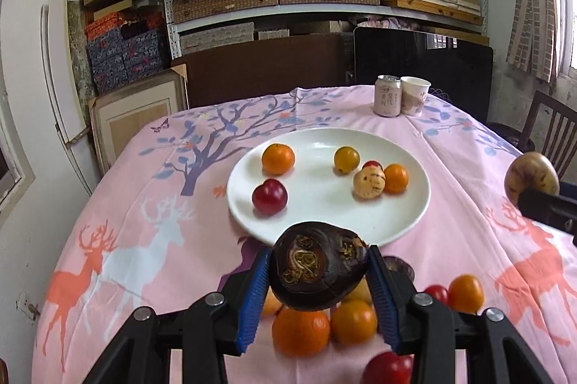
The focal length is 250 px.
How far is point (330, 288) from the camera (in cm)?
10.0
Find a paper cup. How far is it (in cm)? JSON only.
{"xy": [415, 96], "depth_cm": 51.7}
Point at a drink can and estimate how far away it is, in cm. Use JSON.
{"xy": [387, 95], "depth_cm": 51.5}
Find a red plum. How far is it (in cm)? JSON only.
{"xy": [270, 196], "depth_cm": 27.6}
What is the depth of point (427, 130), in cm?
48.2
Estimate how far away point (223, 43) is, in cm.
105.5
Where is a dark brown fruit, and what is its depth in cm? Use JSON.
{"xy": [315, 272], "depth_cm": 10.1}
